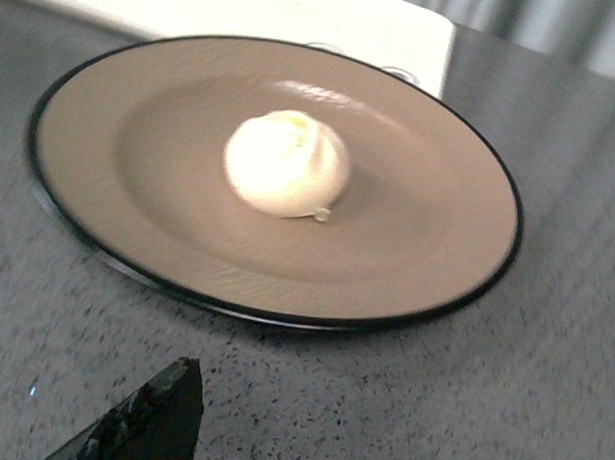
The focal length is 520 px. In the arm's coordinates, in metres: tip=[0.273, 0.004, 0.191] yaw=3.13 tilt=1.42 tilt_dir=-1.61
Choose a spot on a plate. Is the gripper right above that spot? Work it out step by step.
Plate: at (141, 137)
Spot straight below the gripper: below the picture
Gap right in the picture ~ -0.103 m
Gap up in the picture ~ 0.159 m
Picture right, in the arm's axes = (cos(yaw), sin(yaw)) = (cos(3.13), sin(3.13)) = (-1.000, 0.012)
Picture up, in the arm's axes = (-sin(yaw), cos(yaw)) = (-0.012, -1.000)
Move = gap right * picture right + gap up * picture up = -0.103 * (-1.000, 0.012) + 0.159 * (-0.012, -1.000) = (0.101, -0.160) m
New position = tip + move = (0.273, 0.004) + (0.101, -0.160) = (0.374, -0.156) m
Length of the move = sqrt(0.101**2 + (-0.160)**2) = 0.189 m
Lined up (within 0.02 m)? 0.189 >= 0.02, so no
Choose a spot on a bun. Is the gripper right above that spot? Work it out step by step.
Bun: at (286, 164)
Spot straight below the gripper: below the picture
Gap right in the picture ~ -0.034 m
Gap up in the picture ~ 0.136 m
Picture right, in the arm's axes = (cos(yaw), sin(yaw)) = (cos(3.13), sin(3.13)) = (-1.000, 0.012)
Picture up, in the arm's axes = (-sin(yaw), cos(yaw)) = (-0.012, -1.000)
Move = gap right * picture right + gap up * picture up = -0.034 * (-1.000, 0.012) + 0.136 * (-0.012, -1.000) = (0.032, -0.136) m
New position = tip + move = (0.273, 0.004) + (0.032, -0.136) = (0.305, -0.132) m
Length of the move = sqrt(0.032**2 + (-0.136)**2) = 0.140 m
Lined up (within 0.02 m)? 0.140 >= 0.02, so no
